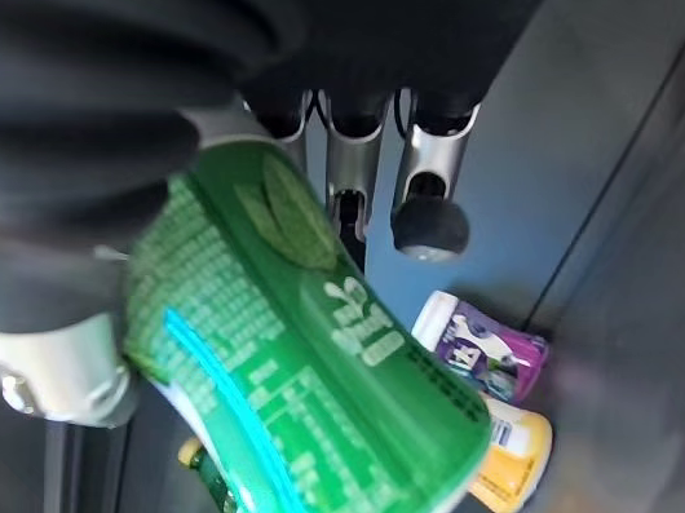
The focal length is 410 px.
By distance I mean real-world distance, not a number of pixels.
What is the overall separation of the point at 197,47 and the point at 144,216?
0.024 m

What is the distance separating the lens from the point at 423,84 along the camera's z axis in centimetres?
8.2

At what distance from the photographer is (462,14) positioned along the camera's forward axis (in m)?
0.067

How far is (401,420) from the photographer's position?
64mm

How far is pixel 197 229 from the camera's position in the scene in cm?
7.3

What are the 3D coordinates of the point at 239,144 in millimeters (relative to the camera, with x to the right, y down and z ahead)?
(-20, -22, 81)

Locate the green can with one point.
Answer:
[296,406]

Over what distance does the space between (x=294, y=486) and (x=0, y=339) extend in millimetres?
52

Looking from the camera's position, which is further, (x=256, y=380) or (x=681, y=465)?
(x=681, y=465)

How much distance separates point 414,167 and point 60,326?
96 mm

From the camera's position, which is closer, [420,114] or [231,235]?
[231,235]

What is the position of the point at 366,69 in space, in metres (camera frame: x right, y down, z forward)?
(0.004, -0.033, 0.076)

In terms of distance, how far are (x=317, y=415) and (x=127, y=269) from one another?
40mm

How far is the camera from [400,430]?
63 mm

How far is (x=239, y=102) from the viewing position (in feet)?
0.299

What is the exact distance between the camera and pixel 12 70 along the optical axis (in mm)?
40

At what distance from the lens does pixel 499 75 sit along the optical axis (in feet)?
0.912

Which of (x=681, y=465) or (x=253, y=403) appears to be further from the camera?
(x=681, y=465)
